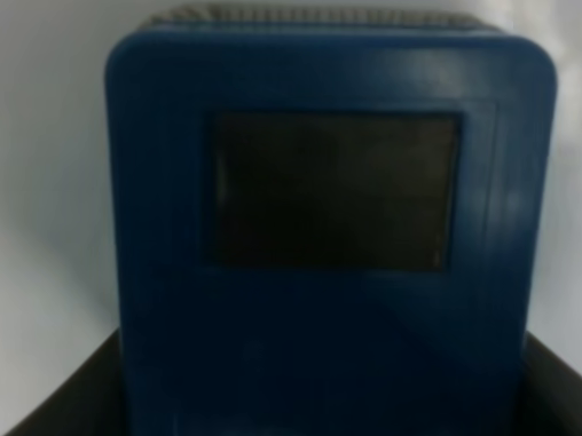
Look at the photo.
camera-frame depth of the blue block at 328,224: 8.5 cm.
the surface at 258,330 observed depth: 8.8 cm.
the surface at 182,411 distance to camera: 9.2 cm.
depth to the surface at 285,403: 9.1 cm.
